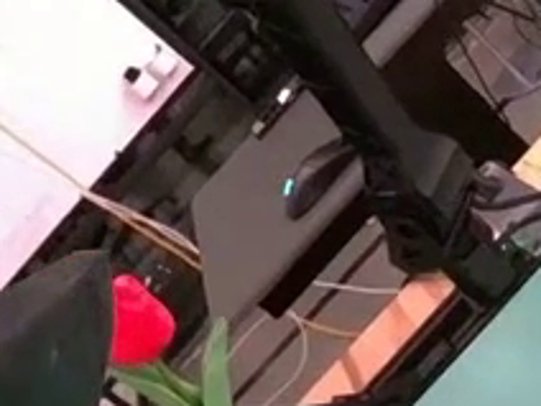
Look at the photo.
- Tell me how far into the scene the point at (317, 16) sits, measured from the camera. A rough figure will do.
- 54 centimeters
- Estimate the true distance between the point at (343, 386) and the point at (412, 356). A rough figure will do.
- 10 centimeters
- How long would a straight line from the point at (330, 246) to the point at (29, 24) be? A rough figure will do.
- 249 centimeters
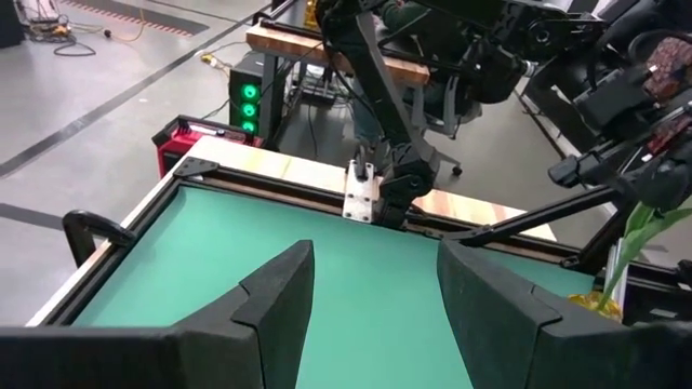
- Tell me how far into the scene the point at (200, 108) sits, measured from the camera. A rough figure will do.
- 259 centimeters
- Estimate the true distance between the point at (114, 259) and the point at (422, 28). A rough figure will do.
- 155 centimeters
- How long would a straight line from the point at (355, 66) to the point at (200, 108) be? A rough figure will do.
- 242 centimeters
